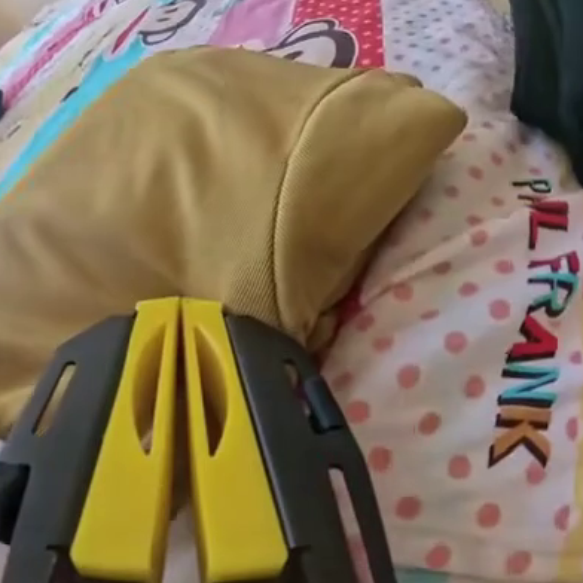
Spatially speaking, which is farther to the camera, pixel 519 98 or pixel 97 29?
pixel 97 29

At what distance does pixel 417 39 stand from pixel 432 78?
3.18 inches

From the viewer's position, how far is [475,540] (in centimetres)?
13.2

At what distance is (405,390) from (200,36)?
587mm

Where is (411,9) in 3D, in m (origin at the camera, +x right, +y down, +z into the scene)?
(0.149, -0.305, 0.406)

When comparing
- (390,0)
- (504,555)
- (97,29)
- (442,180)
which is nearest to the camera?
(504,555)

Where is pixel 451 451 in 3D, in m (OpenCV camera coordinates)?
(0.063, 0.058, 0.150)

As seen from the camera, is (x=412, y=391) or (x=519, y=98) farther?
(x=519, y=98)

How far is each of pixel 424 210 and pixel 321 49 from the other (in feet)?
0.898

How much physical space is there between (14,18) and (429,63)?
7.317 ft

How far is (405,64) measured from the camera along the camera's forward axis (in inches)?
13.27

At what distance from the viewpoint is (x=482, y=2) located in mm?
381

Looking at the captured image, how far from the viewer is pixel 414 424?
0.156 metres

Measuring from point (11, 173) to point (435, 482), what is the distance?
0.558 m

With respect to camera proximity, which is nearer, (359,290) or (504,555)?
(504,555)

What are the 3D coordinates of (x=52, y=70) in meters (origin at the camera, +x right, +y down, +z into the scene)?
(-0.448, -0.459, 0.678)

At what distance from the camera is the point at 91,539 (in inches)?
2.10

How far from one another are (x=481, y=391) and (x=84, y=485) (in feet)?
0.491

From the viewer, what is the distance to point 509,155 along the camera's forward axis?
0.792 feet

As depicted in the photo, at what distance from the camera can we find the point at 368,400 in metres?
0.165

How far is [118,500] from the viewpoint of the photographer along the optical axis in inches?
2.37

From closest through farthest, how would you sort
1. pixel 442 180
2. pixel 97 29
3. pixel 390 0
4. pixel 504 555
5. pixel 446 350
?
pixel 504 555 < pixel 446 350 < pixel 442 180 < pixel 390 0 < pixel 97 29

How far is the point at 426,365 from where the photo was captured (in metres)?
0.165
